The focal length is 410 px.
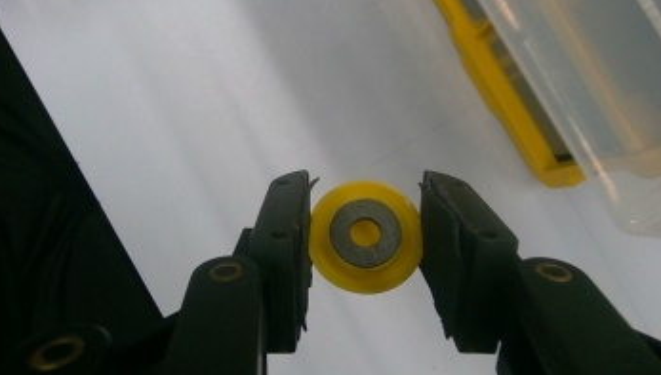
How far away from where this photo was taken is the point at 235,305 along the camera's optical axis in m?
0.07

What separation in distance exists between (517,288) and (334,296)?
0.28m

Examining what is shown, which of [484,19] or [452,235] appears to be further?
[484,19]

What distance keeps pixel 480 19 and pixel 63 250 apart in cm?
43.1

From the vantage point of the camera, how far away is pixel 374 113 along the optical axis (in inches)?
13.91

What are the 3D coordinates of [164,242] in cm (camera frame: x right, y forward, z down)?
(-13.7, 34.1, 4.6)

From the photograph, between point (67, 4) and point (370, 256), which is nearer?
point (370, 256)

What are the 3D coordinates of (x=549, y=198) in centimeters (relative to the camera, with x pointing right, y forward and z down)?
(18.7, 35.1, 1.0)

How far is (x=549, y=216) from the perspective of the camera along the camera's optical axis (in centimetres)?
35.1

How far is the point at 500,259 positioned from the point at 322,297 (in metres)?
0.28

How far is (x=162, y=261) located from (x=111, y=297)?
98 mm

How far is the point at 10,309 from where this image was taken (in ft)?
1.23

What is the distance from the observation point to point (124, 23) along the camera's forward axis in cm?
35.2

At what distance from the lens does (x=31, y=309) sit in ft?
1.25

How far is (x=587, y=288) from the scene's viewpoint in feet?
0.22

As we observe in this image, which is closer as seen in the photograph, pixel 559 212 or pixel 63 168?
pixel 559 212

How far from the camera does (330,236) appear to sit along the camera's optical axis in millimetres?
98

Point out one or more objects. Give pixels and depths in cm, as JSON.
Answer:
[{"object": "small yellow disc", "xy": [366, 236], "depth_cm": 9.7}]
